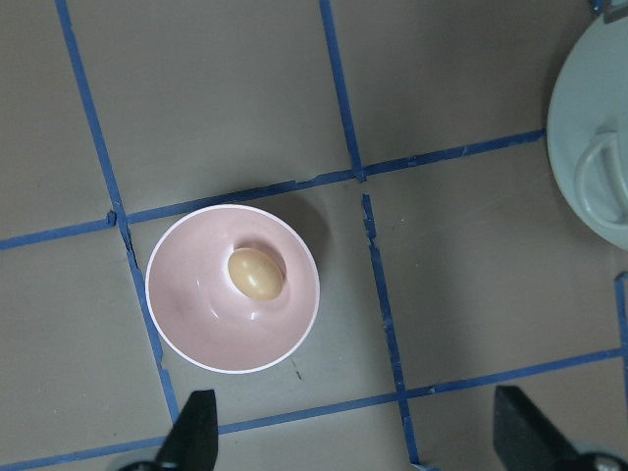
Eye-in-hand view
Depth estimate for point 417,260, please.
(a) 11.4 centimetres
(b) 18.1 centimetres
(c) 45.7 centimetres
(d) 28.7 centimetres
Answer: c
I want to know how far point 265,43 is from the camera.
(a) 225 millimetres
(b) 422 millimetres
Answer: b
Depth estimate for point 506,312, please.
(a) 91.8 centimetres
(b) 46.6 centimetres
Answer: b
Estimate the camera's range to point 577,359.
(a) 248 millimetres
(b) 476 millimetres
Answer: b
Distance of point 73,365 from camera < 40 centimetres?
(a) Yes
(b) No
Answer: b
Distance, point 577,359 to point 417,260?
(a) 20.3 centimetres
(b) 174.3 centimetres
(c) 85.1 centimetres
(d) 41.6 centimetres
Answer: a
